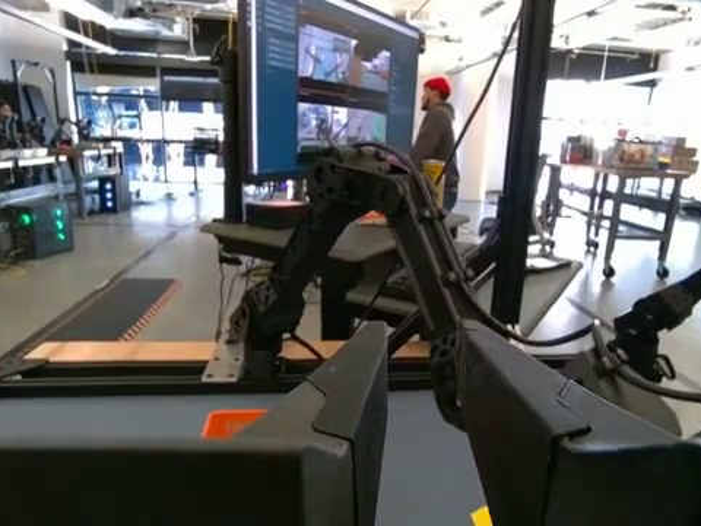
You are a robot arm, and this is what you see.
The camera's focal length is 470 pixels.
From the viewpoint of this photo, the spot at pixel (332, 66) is 4 feet away.
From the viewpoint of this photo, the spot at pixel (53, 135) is 17 feet away.
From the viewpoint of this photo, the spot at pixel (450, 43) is 17 feet away.
